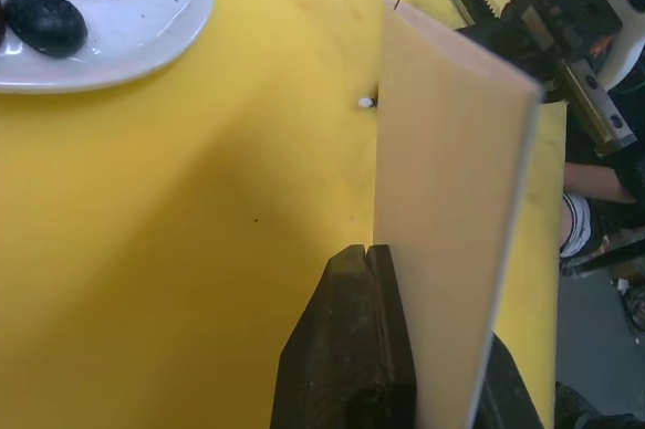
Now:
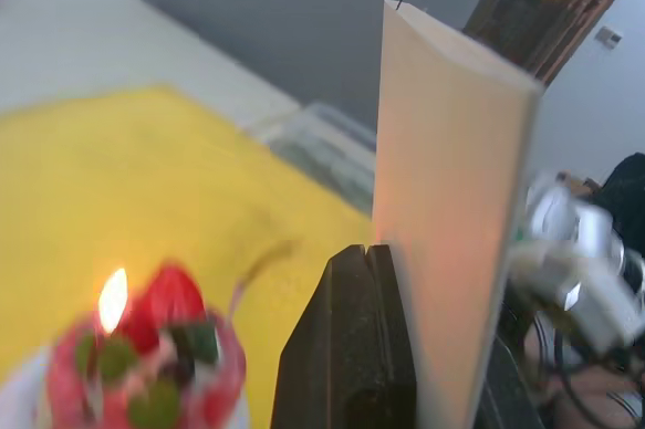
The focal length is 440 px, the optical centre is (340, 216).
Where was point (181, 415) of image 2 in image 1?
out of view
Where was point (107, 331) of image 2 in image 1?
out of view
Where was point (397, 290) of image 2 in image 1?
on the gripper
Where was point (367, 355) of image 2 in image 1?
on the gripper
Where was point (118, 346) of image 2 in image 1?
out of view
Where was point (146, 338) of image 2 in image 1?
out of view
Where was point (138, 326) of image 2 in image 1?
out of view
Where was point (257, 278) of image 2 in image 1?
out of view
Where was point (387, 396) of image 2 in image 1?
on the gripper
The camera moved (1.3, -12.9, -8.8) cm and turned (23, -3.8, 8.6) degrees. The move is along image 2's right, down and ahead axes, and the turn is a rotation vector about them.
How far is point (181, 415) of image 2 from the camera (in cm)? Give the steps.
In image 1: out of view, so can't triangulate
Depth ≈ 17.8 cm
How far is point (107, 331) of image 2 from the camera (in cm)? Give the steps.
In image 1: out of view, so can't triangulate
Depth ≈ 18.1 cm
